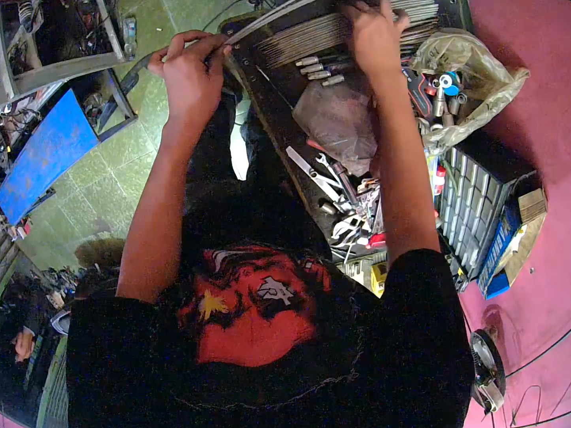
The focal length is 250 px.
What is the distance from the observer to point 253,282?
267 mm

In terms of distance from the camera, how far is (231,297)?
0.895 ft

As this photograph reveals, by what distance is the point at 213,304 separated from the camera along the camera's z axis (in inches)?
9.88

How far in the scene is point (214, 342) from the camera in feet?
0.669

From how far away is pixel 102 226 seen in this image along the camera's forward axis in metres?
1.456

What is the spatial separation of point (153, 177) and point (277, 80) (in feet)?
0.855

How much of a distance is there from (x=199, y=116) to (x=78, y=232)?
214.4 cm

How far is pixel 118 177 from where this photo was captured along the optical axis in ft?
4.120

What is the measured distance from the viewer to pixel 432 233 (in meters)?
0.292

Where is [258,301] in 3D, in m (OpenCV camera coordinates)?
(-0.028, 0.093, 0.248)

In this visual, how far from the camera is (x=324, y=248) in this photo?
453 millimetres

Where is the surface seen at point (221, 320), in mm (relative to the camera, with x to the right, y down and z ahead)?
(-65, 111, 229)

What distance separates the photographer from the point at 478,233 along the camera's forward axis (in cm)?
39.8

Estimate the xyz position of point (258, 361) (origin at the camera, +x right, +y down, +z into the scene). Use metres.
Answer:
(-0.022, 0.129, 0.185)
